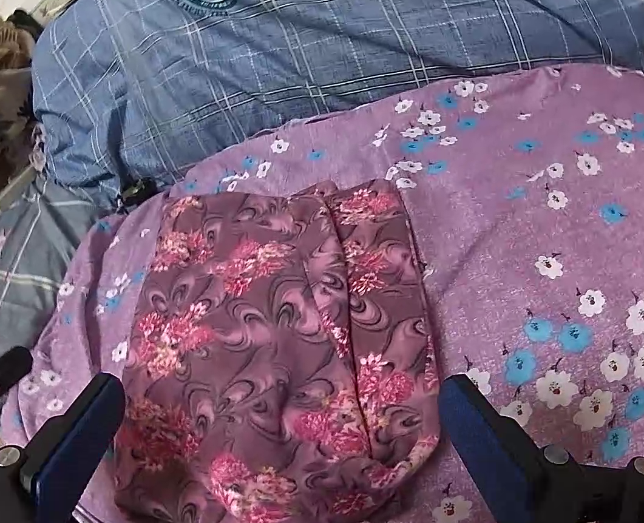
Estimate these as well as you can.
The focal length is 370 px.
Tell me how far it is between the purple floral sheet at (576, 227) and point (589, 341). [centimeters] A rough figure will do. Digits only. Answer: 10
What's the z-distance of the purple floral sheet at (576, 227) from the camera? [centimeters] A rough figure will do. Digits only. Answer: 24
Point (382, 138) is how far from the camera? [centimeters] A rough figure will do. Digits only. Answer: 43
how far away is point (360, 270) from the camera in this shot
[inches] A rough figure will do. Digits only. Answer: 11
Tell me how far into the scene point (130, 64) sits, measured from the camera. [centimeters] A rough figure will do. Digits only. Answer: 54
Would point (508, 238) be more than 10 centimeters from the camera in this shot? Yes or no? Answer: Yes.
